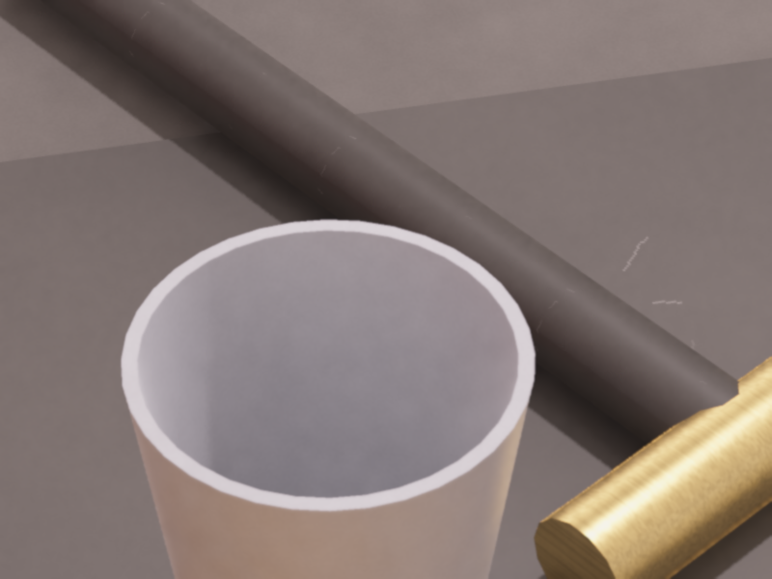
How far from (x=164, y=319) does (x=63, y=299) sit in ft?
0.487

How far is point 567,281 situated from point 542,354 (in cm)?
1.9

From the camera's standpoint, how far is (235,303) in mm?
517

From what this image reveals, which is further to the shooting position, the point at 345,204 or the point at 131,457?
the point at 345,204

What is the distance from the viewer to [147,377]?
49.4cm

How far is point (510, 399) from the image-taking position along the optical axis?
1.618 feet

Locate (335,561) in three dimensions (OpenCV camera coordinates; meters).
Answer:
(-0.009, 0.050, 0.470)

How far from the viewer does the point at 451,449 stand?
0.531 meters

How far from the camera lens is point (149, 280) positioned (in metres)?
0.650

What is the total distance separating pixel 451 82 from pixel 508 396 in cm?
22.9

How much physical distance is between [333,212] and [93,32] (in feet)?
0.327

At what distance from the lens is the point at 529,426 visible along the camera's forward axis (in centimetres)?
61.2

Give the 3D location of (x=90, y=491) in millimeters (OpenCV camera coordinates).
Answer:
(-69, 47, 596)

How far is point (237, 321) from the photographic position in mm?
520

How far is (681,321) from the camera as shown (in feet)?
2.096

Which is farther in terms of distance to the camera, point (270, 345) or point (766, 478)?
point (766, 478)

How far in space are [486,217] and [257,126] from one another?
0.073 meters

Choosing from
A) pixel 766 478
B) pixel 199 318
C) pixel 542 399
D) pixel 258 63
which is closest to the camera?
pixel 199 318

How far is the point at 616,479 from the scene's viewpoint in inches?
22.28

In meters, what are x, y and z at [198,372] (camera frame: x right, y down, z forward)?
(-0.038, 0.017, 0.518)

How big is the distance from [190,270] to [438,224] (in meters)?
0.136

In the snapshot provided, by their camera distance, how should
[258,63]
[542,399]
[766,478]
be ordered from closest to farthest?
[766,478] < [542,399] < [258,63]

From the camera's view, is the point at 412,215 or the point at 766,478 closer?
the point at 766,478
